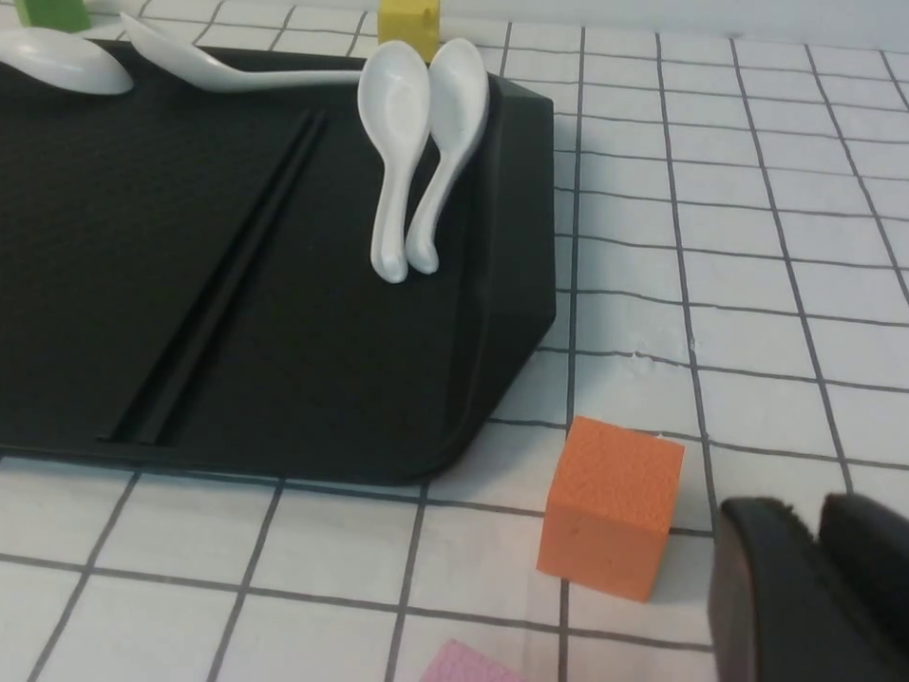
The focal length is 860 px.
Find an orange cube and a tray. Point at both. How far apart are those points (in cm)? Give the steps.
Orange cube: pixel (613, 506), depth ≈ 23.6 cm
Tray: pixel (17, 236), depth ≈ 37.7 cm
Offset in the image plane ≈ 24.9 cm
Depth offset = 37.7 - 23.6 = 14.1 cm
Straight-line distance = √(offset in the image plane² + depth offset²) = √(24.9² + 14.1²) = 28.6 cm
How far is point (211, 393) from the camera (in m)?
0.31
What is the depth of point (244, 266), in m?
0.37
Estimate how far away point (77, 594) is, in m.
0.25
